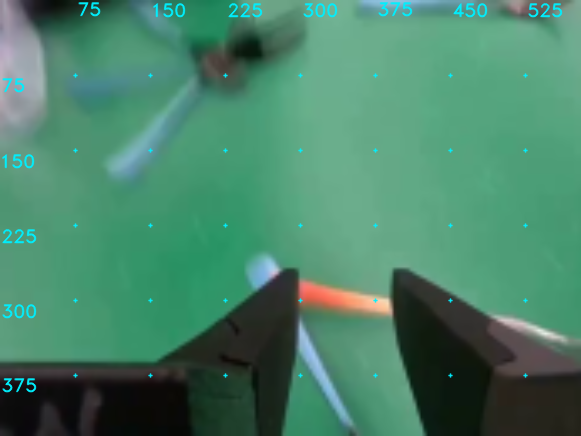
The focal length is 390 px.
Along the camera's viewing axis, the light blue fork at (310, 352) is 8.0 inches out.
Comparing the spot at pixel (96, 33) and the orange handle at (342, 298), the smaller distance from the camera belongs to the orange handle at (342, 298).
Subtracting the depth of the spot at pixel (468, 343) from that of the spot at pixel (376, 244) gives 6.5 inches.
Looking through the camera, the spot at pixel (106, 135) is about 12.3 inches away.
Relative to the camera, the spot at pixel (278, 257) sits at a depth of 9.2 inches.
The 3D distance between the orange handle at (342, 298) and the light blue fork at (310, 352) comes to 1.3 inches.
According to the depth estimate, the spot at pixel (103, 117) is 12.7 inches from the camera.
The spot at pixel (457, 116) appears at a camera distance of 10.6 inches.
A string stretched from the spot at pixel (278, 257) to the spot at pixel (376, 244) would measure 2.3 inches.
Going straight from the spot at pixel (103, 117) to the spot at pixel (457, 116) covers 10.7 inches.
